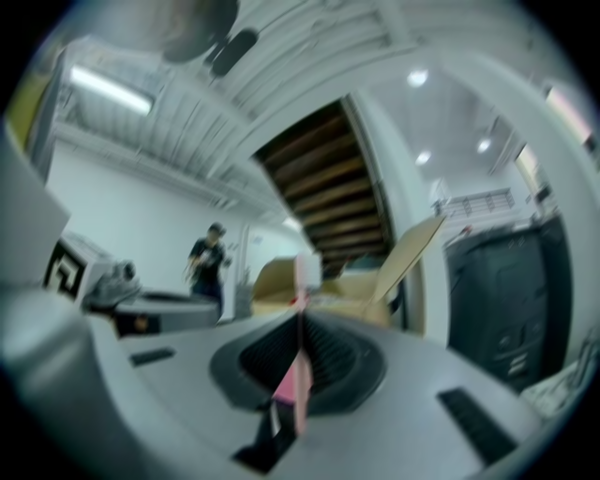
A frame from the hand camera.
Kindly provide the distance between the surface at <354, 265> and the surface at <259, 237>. It comes to 8.0 ft.
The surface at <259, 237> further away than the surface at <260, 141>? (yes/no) Yes.
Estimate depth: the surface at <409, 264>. The camera is 0.8 ft from the surface at <409, 264>.
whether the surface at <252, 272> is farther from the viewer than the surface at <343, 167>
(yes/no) Yes.
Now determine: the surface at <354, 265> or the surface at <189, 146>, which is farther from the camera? Probably the surface at <189, 146>.
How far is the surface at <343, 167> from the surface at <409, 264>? The distance is about 5.2 ft.
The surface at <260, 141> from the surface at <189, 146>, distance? Roughly 3.8 ft in a straight line.
